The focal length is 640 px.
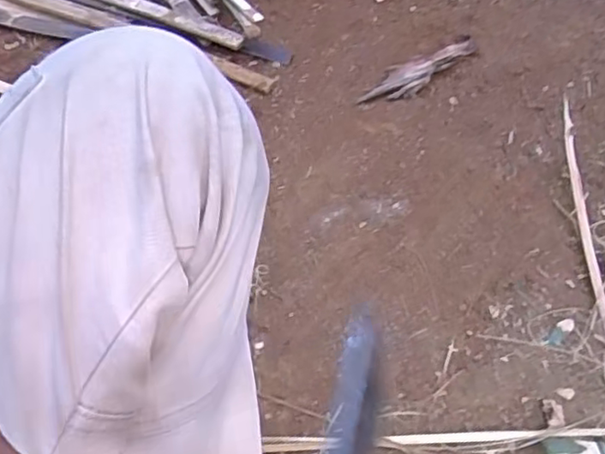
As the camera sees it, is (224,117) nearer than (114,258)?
No

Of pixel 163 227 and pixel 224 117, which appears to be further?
pixel 224 117

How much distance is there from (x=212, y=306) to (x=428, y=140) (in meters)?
0.52

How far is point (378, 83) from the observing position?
0.86m

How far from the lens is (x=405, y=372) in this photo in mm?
607

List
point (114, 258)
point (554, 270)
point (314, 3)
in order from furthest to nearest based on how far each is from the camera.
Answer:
1. point (314, 3)
2. point (554, 270)
3. point (114, 258)

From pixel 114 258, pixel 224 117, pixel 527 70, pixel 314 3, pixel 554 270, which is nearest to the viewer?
pixel 114 258

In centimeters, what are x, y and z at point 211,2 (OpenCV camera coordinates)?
(-14.0, -34.5, 98.9)

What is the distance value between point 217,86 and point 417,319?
401mm

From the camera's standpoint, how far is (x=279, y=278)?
0.69 m

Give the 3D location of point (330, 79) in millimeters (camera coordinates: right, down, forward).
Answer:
(39, -205, 890)

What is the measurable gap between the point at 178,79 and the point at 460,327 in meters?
0.43

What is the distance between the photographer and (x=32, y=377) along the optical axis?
0.27 meters

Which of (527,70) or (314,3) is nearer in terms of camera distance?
(527,70)

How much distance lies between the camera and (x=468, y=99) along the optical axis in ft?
2.69

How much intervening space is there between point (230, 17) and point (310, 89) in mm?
202

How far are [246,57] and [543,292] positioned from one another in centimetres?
53.2

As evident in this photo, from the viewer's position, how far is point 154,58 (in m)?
0.29

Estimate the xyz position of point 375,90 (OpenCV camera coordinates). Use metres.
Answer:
(0.097, -0.181, 0.851)

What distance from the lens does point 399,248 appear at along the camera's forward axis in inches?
27.50

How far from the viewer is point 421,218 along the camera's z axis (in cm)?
71.6

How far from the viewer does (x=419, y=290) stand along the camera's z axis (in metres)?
0.66

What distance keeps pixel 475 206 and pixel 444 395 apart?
9.01 inches
